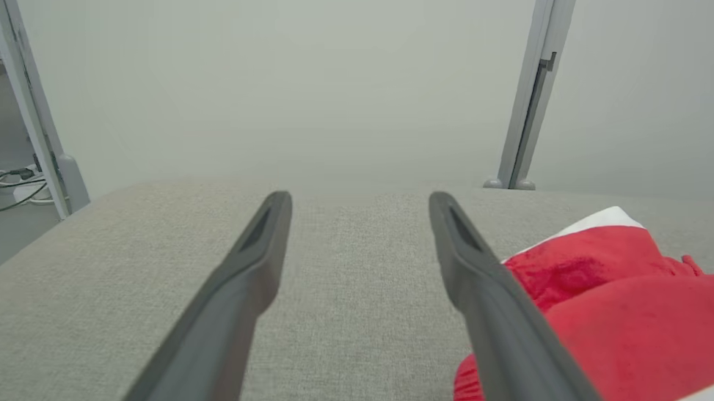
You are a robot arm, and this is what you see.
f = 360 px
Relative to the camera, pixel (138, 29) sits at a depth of 0.678 meters.
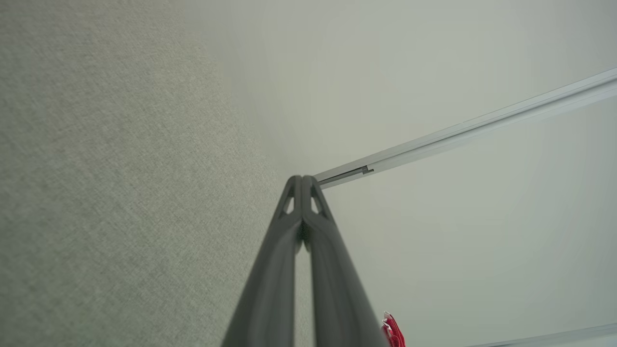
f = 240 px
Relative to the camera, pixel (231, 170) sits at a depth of 0.287 meters.
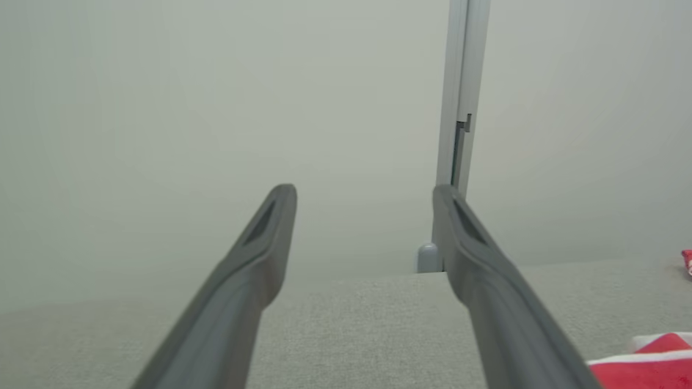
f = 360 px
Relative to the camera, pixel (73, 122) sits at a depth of 0.610 meters.
